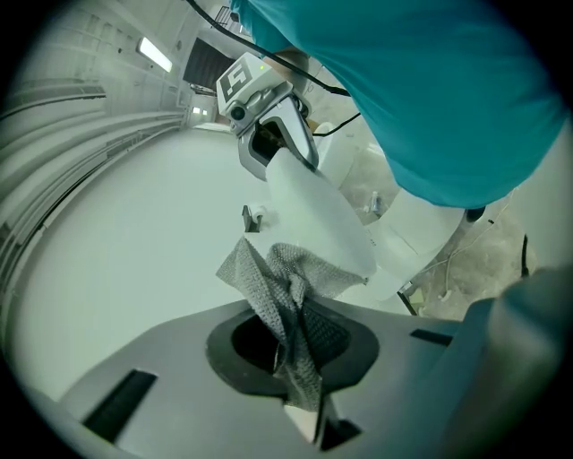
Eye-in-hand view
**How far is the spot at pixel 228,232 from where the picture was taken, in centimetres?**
78.6 centimetres

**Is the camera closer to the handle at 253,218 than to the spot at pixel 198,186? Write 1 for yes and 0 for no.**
1

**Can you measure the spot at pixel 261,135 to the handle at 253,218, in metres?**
0.716 metres

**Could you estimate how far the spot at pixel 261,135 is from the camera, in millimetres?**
154 millimetres

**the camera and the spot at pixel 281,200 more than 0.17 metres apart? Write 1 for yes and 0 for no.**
0

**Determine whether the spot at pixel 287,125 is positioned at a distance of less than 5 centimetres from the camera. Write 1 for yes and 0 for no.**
0

